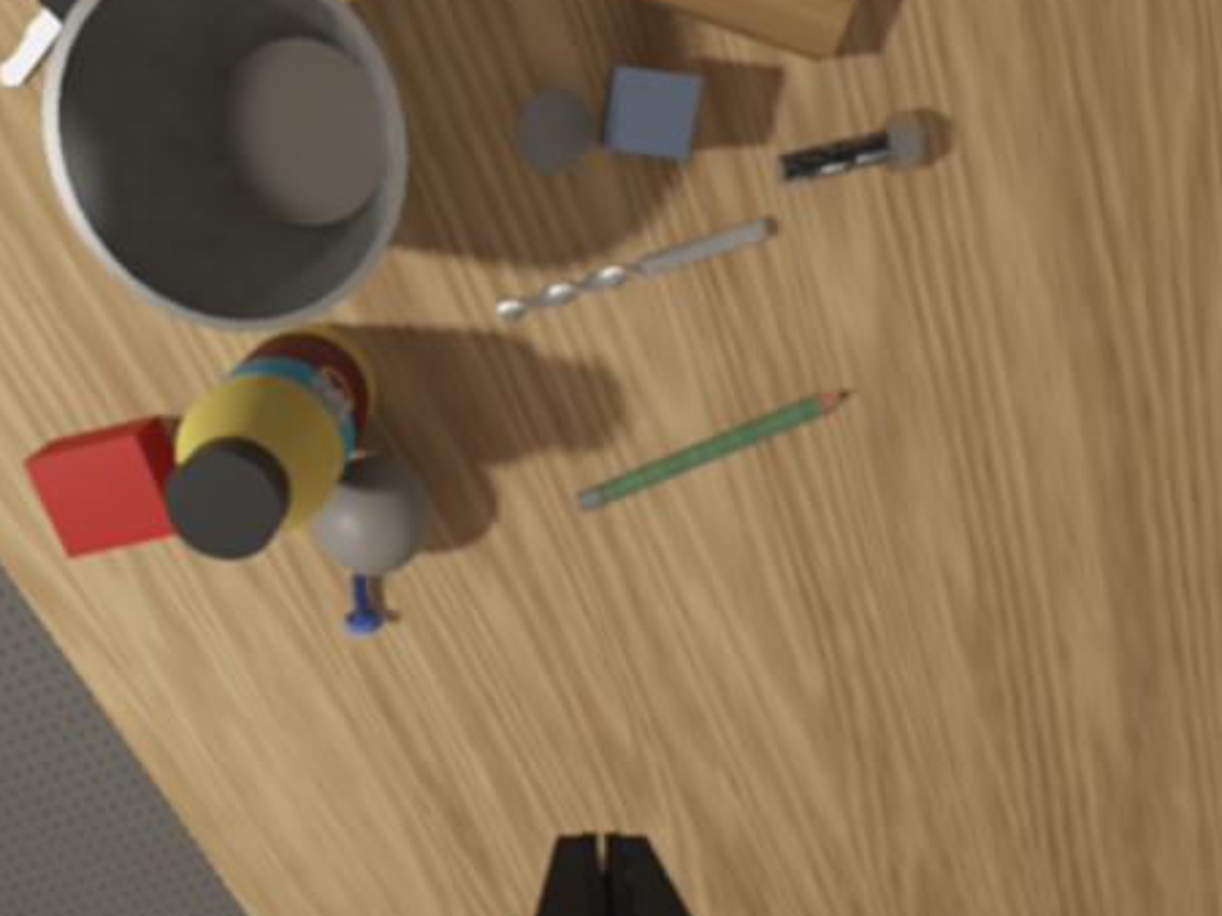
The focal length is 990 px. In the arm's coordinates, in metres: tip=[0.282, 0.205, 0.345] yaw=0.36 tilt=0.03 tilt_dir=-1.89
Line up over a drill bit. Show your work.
Drill bit: pixel (643, 266)
Spot straight below the gripper: (555, 354)
Offset right in the picture ~ 0.030 m
Offset up in the picture ~ 0.031 m
Picture right, in the arm's axes = (cos(yaw), sin(yaw)) = (cos(0.36), sin(0.36)) = (0.936, 0.352)
Picture up, in the arm's axes = (-sin(yaw), cos(yaw)) = (-0.352, 0.936)
Move = offset right * picture right + offset up * picture up = 0.030 * (0.936, 0.352) + 0.031 * (-0.352, 0.936) = (0.017, 0.040) m
Target = tip + move = (0.282, 0.205) + (0.017, 0.040) = (0.299, 0.245) m
Distance to move = sqrt(0.017**2 + 0.040**2) = 0.043 m
Lined up to begin with (within 0.02 m)? 0.043 >= 0.02, so no
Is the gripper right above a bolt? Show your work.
Bolt: pixel (857, 153)
Spot straight below the gripper: (555, 354)
Offset right in the picture ~ 0.093 m
Offset up in the picture ~ 0.064 m
Picture right, in the arm's axes = (cos(yaw), sin(yaw)) = (cos(0.36), sin(0.36)) = (0.936, 0.352)
Picture up, in the arm's axes = (-sin(yaw), cos(yaw)) = (-0.352, 0.936)
Move = offset right * picture right + offset up * picture up = 0.093 * (0.936, 0.352) + 0.064 * (-0.352, 0.936) = (0.065, 0.093) m
Target = tip + move = (0.282, 0.205) + (0.065, 0.093) = (0.347, 0.298) m
Distance to move = sqrt(0.065**2 + 0.093**2) = 0.113 m
Lined up (within 0.02 m)? 0.113 >= 0.02, so no
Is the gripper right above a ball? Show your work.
Ball: pixel (375, 516)
Spot straight below the gripper: (555, 354)
Offset right in the picture ~ -0.061 m
Offset up in the picture ~ -0.045 m
Picture right, in the arm's axes = (cos(yaw), sin(yaw)) = (cos(0.36), sin(0.36)) = (0.936, 0.352)
Picture up, in the arm's axes = (-sin(yaw), cos(yaw)) = (-0.352, 0.936)
Move = offset right * picture right + offset up * picture up = -0.061 * (0.936, 0.352) + (-0.045) * (-0.352, 0.936) = (-0.041, -0.064) m
Target = tip + move = (0.282, 0.205) + (-0.041, -0.064) = (0.241, 0.141) m
Distance to move = sqrt((-0.041)**2 + (-0.064)**2) = 0.076 m
Lined up (within 0.02 m)? 0.076 >= 0.02, so no
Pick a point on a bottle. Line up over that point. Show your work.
Bottle: pixel (269, 443)
Spot straight below the gripper: (555, 354)
Offset right in the picture ~ -0.077 m
Offset up in the picture ~ 0.000 m
Picture right, in the arm's axes = (cos(yaw), sin(yaw)) = (cos(0.36), sin(0.36)) = (0.936, 0.352)
Picture up, in the arm's axes = (-sin(yaw), cos(yaw)) = (-0.352, 0.936)
Move = offset right * picture right + offset up * picture up = -0.077 * (0.936, 0.352) + 0.000 * (-0.352, 0.936) = (-0.072, -0.027) m
Target = tip + move = (0.282, 0.205) + (-0.072, -0.027) = (0.210, 0.178) m
Distance to move = sqrt((-0.072)**2 + (-0.027)**2) = 0.077 m
Lined up to begin with (within 0.02 m)? 0.077 >= 0.02, so no
